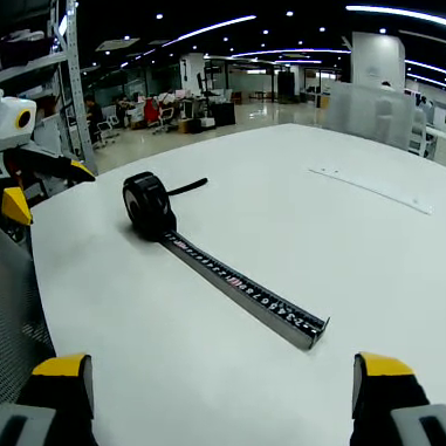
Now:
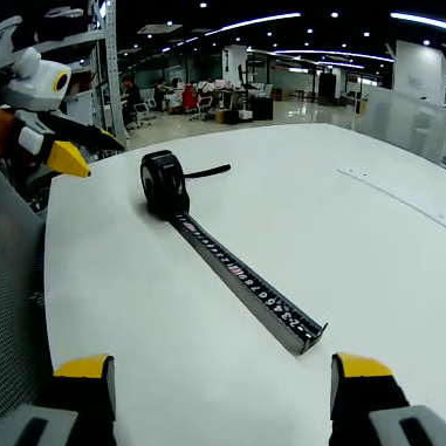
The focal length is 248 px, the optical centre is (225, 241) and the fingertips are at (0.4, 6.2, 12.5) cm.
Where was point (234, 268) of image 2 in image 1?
[233, 280]
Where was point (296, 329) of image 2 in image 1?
[302, 327]
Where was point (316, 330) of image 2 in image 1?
[320, 325]
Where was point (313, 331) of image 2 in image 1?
[317, 326]
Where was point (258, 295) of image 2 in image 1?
[260, 302]
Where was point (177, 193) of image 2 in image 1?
[163, 213]
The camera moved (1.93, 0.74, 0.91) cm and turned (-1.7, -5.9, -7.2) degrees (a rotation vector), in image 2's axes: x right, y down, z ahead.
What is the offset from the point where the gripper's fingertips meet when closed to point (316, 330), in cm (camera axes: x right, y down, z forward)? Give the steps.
In image 1: (320, 325)
Lens distortion: large, but it has little effect on this depth
Without the rotation = (320, 325) rotated by (1.7, 5.9, 7.2) degrees = (338, 334)
Disparity in x = 338 − 316 = 22 px
Pixels from centre = 338 − 225 = 113 px
Depth = (focal length × move right − pixels from centre × move ahead) ÷ disparity = (248 × 1.93 − 113 × 0.91) ÷ 22 = (478.64 − 102.83) ÷ 22 = 375.81 ÷ 22 = 17.1 cm
Right of the camera ≈ 6.9 cm
Down from the camera ≈ 6.8 cm
From the fingertips = (right, down, depth) − fingertips = (6.9, 6.8, 17.1) − (0.4, 6.2, 12.5) = (6.5, 0.6, 4.6) cm
Would the fingertips close on that exact spot? no
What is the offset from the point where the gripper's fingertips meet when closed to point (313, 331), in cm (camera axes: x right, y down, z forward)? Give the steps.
In image 1: (317, 326)
Lens distortion: large, but it has little effect on this depth
Without the rotation = (317, 326) rotated by (1.7, 5.9, 7.2) degrees = (335, 334)
Disparity in x = 335 − 313 = 22 px
Pixels from centre = 335 − 225 = 110 px
Depth = (focal length × move right − pixels from centre × move ahead) ÷ disparity = (248 × 1.93 − 110 × 0.91) ÷ 22 = (478.64 − 100.1) ÷ 22 = 378.54 ÷ 22 = 17.2 cm
Right of the camera ≈ 6.7 cm
Down from the camera ≈ 6.9 cm
From the fingertips = (right, down, depth) − fingertips = (6.7, 6.9, 17.2) − (0.4, 6.2, 12.5) = (6.3, 0.7, 4.7) cm
Would the fingertips close on that exact spot? no
